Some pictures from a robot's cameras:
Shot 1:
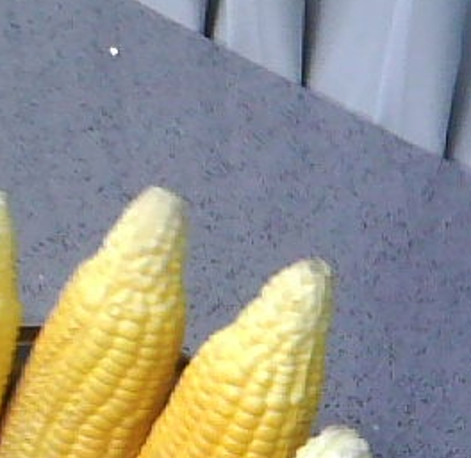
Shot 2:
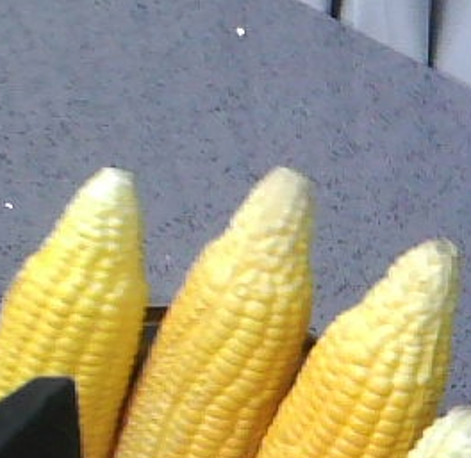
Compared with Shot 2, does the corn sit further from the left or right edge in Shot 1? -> Right.
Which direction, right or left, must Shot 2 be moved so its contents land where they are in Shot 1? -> Left.
